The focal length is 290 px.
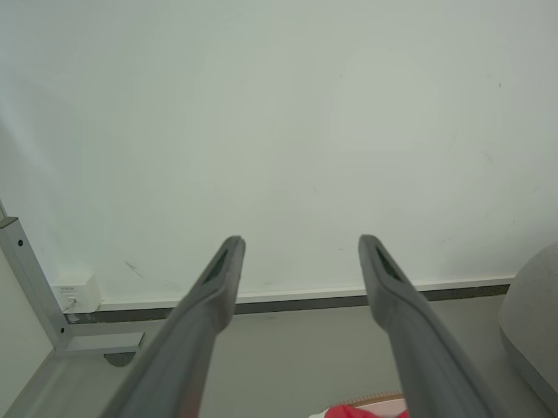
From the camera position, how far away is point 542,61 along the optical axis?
1.886ft

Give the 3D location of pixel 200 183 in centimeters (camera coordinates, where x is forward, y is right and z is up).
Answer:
(65.9, -17.7, 5.8)

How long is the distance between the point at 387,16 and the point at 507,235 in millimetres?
649

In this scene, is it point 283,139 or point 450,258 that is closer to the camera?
point 283,139

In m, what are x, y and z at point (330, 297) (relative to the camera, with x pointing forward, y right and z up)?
(0.783, 0.146, -0.250)

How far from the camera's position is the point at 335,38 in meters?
0.56

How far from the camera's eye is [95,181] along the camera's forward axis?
64.9cm

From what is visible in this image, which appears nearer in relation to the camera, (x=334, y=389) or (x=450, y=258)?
(x=334, y=389)

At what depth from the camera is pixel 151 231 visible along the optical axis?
2.301 feet

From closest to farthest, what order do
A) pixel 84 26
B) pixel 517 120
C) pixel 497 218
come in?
1. pixel 84 26
2. pixel 517 120
3. pixel 497 218

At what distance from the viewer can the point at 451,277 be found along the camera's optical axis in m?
0.79

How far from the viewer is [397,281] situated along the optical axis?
0.257 ft

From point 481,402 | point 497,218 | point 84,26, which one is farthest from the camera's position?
point 497,218

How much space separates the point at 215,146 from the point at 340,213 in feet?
1.09

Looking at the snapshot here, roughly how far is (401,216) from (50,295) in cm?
82.0

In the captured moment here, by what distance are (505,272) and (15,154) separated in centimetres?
129.4

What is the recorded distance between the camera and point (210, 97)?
0.59m

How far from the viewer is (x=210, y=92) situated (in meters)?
0.59

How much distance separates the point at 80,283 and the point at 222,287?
79.3 cm

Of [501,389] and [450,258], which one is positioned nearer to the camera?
[501,389]

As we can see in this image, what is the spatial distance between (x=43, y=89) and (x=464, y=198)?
38.18 inches

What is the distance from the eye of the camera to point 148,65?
56.7 centimetres

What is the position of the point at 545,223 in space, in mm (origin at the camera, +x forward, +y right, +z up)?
(734, 748, -39)
